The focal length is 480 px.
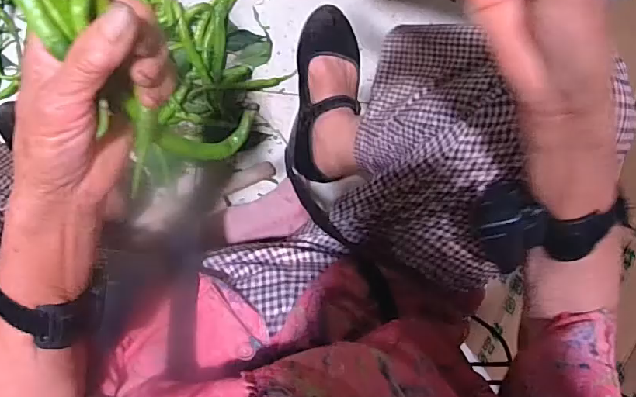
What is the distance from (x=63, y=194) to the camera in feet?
0.753

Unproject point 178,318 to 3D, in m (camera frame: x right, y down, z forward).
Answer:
(-0.108, 0.099, 0.366)

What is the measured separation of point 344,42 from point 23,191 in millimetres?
501

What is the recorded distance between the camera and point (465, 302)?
44.7 centimetres

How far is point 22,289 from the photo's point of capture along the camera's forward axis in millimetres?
242

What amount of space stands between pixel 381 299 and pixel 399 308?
18 millimetres

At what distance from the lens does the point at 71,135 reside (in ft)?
0.671

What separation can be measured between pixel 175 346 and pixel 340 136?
33.0 cm

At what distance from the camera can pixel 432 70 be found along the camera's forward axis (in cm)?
45.8

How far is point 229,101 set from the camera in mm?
635

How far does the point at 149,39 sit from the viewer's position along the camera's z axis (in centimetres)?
20.8

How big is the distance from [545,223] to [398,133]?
0.221m

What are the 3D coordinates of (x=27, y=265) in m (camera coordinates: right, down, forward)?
(-0.164, 0.044, 0.238)

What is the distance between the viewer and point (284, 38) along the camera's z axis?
25.03 inches

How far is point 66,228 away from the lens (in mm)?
244

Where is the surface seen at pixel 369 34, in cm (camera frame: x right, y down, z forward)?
(8.2, -22.9, 66.0)
